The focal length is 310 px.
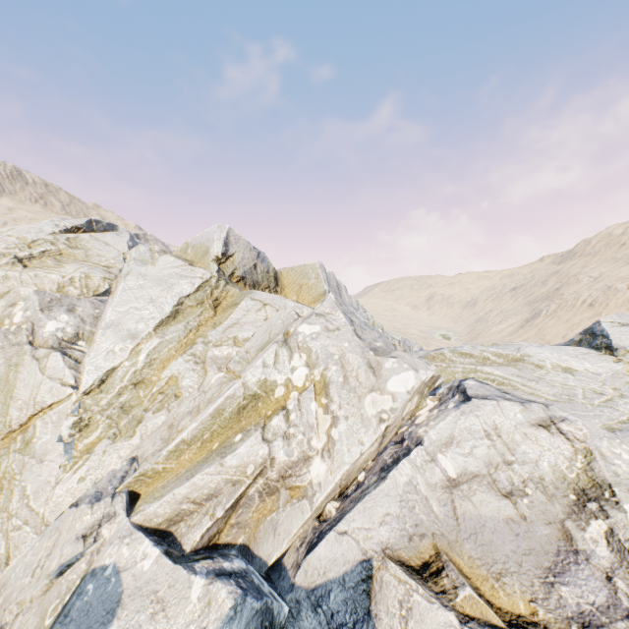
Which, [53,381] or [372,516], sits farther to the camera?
[53,381]

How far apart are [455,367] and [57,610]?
1510 centimetres

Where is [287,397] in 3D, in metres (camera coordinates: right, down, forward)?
(-0.73, 2.25, 8.54)

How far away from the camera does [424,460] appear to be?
6332 mm

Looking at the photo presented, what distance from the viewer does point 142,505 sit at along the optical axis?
7328 millimetres

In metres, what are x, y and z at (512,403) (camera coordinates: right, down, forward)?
(4.13, 1.86, 6.57)

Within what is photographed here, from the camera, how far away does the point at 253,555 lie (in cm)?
659

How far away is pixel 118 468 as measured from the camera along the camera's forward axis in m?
9.88

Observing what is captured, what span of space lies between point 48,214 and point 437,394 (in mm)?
86468

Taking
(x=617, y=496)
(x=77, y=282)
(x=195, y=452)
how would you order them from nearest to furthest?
(x=617, y=496) < (x=195, y=452) < (x=77, y=282)

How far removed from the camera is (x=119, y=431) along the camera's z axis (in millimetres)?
11664

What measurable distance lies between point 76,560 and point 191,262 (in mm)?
13197

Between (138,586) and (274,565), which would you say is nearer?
(138,586)

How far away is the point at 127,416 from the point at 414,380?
10.9 m

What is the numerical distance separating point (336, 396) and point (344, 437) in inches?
43.0

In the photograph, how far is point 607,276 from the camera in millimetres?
73438

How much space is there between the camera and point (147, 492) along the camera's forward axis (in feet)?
26.1

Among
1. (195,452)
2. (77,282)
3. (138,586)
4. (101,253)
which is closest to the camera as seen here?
(138,586)

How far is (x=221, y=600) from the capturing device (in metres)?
4.73

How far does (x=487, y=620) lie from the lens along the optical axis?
4453 millimetres

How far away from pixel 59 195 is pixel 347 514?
10339cm

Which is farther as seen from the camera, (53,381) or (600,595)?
(53,381)

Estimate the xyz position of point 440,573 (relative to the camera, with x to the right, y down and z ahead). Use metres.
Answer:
(2.03, 4.17, 5.07)
